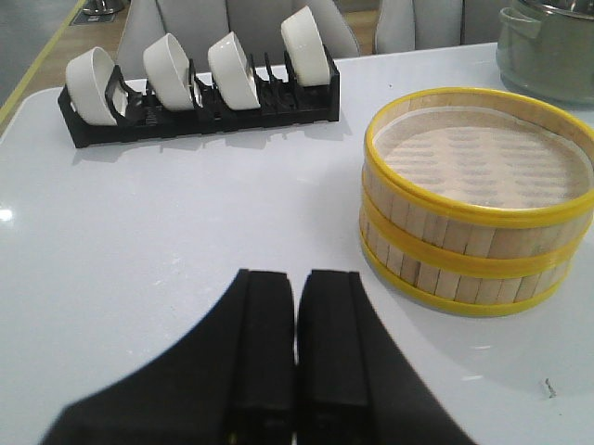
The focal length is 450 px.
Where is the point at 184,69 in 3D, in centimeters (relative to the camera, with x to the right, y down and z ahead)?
(-17.5, -20.5, 70.5)

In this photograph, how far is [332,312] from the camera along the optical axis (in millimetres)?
96

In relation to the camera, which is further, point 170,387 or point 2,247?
point 2,247

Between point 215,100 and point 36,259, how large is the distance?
0.356 m

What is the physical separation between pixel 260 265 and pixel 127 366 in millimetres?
161

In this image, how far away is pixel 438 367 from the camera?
397mm

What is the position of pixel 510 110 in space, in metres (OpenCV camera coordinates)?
(0.236, -0.102, 0.511)

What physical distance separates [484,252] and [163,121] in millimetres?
502

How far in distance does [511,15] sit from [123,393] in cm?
79.6

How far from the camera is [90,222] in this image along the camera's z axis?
55.9 centimetres

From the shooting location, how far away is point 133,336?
0.432 metres

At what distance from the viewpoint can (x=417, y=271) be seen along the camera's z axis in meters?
0.427

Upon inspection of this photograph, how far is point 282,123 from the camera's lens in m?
0.713

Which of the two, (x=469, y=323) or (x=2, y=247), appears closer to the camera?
(x=469, y=323)

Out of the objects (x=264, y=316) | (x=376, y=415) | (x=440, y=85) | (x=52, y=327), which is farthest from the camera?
(x=440, y=85)

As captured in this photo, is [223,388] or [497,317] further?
[497,317]

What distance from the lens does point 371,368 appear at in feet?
0.263

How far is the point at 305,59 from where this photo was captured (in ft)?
2.182

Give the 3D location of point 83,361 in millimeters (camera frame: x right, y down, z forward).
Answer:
(-193, 144, 415)

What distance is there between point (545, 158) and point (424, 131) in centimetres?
12.4

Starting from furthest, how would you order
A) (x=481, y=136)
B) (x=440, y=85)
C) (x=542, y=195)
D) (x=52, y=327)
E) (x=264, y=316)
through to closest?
(x=440, y=85)
(x=481, y=136)
(x=52, y=327)
(x=542, y=195)
(x=264, y=316)

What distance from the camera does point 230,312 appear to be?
0.093 metres

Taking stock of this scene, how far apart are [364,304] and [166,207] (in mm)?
510
